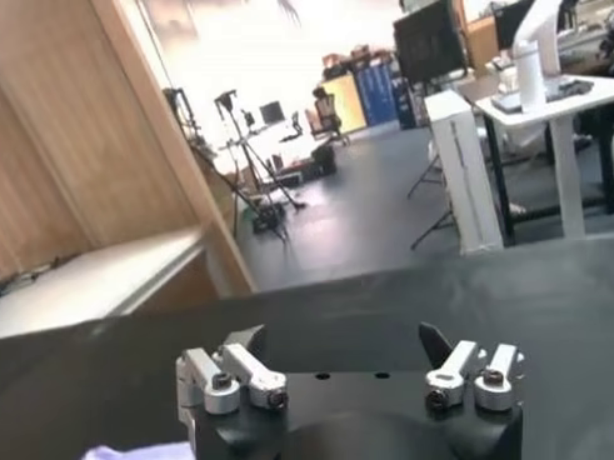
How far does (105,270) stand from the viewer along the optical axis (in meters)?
1.288

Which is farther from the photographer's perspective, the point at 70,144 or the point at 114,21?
the point at 70,144

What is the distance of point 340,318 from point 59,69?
1540 millimetres

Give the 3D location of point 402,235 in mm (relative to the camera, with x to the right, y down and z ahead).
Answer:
(633, 38, 2719)

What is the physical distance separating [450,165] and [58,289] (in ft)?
4.085

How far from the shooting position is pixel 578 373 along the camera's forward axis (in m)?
0.335

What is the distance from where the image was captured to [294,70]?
575.3 cm

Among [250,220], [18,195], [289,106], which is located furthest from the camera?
[289,106]

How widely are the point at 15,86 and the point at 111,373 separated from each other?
146.2 cm

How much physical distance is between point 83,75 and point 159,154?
0.378m

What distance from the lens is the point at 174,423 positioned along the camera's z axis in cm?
46.9

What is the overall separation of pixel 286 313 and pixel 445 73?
1.807 m

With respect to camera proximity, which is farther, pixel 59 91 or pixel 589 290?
pixel 59 91

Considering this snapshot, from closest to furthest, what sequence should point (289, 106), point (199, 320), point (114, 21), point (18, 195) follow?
point (199, 320) < point (114, 21) < point (18, 195) < point (289, 106)

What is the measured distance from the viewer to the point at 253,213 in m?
4.459

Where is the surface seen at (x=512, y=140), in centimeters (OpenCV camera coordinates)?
(154.1, -67.1, 303.4)

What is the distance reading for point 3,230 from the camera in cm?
198.3

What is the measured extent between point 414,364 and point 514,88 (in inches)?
56.56

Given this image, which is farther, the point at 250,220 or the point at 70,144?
the point at 250,220

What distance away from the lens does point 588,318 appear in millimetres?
387

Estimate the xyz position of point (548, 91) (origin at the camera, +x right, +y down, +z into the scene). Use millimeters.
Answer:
(750, -429, 1249)

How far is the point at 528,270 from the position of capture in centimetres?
49.3

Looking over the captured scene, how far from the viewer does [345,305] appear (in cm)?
57.4
